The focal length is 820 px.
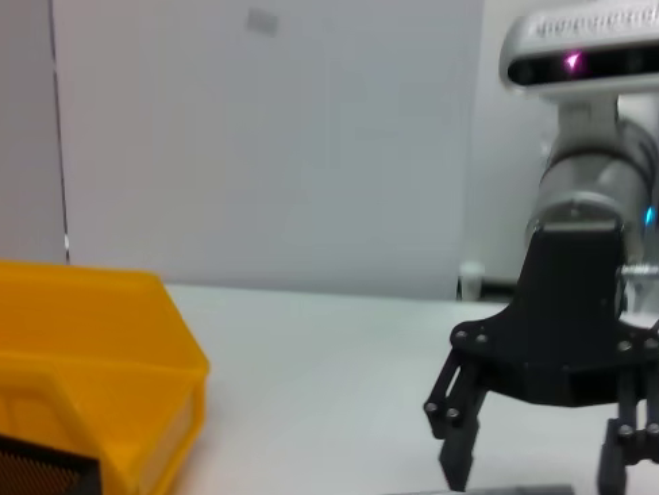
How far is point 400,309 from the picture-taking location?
79.0 centimetres

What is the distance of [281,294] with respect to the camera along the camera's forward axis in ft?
2.698

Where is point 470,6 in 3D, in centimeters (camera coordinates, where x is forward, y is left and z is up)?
(75.7, -12.8, 21.9)

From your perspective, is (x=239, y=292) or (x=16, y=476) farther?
(x=239, y=292)

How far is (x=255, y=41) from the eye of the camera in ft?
2.528

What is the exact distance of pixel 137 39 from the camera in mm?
772

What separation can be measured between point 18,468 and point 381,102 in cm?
52.9

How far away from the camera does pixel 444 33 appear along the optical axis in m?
0.764

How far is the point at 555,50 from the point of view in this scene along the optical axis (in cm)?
39.0

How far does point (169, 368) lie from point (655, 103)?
334 mm

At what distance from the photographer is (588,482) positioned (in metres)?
0.521

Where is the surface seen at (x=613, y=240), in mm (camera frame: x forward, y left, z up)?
(393, -133, 3)

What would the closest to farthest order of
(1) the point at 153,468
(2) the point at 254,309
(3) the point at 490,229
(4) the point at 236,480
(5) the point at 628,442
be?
(5) the point at 628,442 < (1) the point at 153,468 < (4) the point at 236,480 < (2) the point at 254,309 < (3) the point at 490,229

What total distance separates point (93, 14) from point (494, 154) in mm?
1963

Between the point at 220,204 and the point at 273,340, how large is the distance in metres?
0.173

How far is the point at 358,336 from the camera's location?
728mm

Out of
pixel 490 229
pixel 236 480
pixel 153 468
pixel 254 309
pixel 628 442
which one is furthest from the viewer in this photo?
pixel 490 229

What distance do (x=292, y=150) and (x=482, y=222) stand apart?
6.332 ft

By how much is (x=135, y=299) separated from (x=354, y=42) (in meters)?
0.372

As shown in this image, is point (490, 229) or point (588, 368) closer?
point (588, 368)

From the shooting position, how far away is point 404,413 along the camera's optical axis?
596mm

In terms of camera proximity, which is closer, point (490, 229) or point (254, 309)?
point (254, 309)

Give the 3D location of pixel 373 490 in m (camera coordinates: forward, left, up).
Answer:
(0.504, -0.027, -0.148)
